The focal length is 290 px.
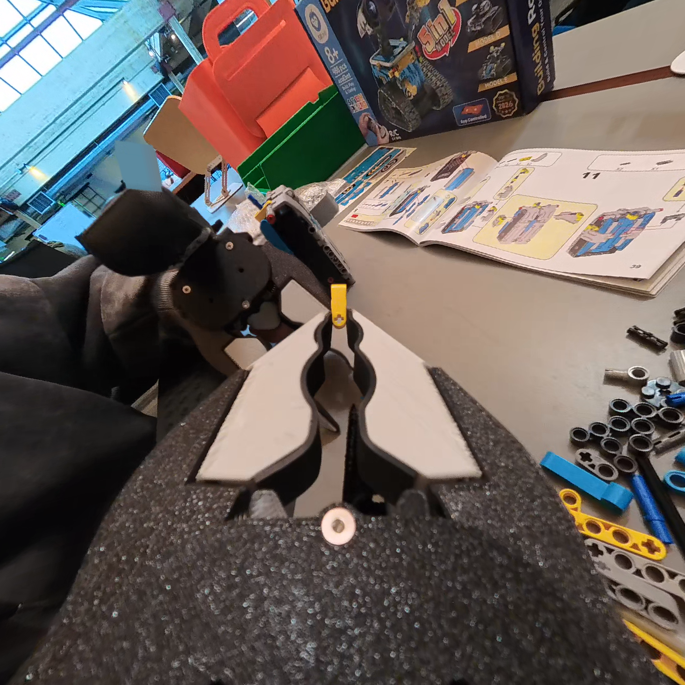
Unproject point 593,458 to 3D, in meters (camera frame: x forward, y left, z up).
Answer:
(0.130, -0.113, -0.052)

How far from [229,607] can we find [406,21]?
0.53 m

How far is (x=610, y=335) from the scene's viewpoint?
0.531ft

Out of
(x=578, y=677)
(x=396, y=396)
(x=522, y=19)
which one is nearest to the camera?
(x=578, y=677)

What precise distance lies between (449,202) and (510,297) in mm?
152

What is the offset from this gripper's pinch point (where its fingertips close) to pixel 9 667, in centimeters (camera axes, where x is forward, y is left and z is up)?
(5.4, 23.8, -24.9)

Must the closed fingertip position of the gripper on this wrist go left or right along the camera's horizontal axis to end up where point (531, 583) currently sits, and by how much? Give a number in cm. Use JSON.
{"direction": "right", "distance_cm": 3.0}

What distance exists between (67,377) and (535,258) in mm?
475

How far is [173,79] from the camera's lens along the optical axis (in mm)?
4894

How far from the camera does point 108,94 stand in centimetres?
454.7

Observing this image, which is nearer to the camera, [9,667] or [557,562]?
[557,562]

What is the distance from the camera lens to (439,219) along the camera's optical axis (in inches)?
12.00

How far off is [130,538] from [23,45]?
23.427 feet

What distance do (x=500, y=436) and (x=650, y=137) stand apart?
316 millimetres

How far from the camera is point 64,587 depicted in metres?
0.24

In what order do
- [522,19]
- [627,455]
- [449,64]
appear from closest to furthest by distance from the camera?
[627,455] < [522,19] < [449,64]

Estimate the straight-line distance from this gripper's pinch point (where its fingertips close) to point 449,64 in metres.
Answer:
0.41

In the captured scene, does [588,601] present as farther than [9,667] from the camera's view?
No

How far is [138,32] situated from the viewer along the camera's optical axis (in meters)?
4.44

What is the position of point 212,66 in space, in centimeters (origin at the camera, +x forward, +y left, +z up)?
(61.4, 27.7, 58.9)

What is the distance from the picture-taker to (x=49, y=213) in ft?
15.13

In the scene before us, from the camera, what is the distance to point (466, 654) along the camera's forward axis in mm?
38

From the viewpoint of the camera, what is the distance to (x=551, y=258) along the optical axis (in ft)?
0.68

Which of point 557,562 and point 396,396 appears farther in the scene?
point 396,396

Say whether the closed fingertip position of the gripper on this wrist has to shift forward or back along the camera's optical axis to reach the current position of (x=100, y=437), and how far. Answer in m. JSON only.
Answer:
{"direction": "forward", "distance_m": 0.148}

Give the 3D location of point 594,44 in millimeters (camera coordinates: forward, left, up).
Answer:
(354, -310, 367)

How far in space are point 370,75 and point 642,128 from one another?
0.37 meters
